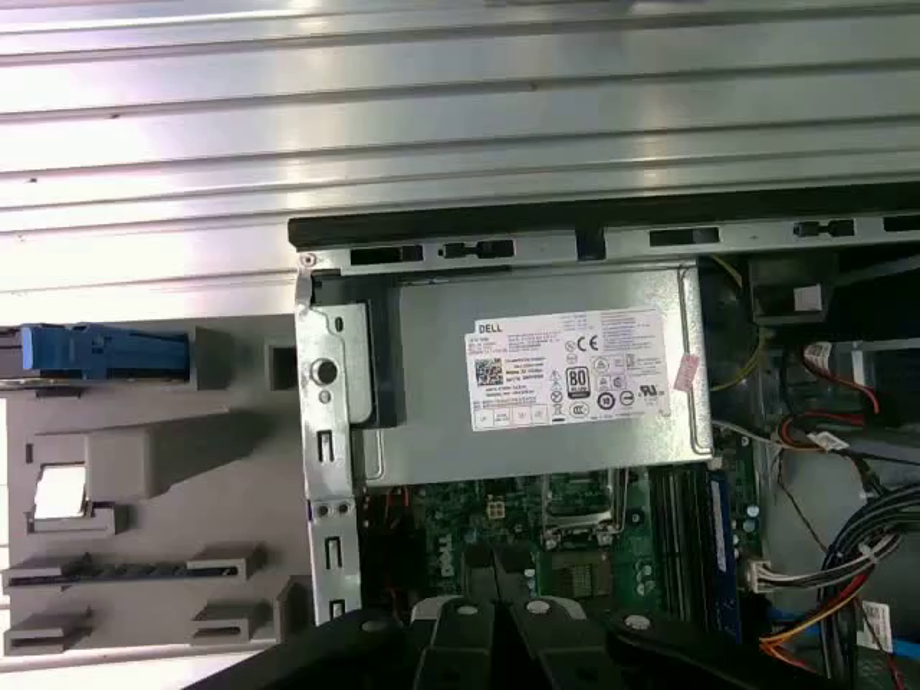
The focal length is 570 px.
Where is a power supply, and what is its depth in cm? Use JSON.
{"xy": [546, 374], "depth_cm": 22.0}
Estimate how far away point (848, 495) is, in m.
0.381
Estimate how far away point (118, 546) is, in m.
0.361
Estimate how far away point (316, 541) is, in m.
0.202
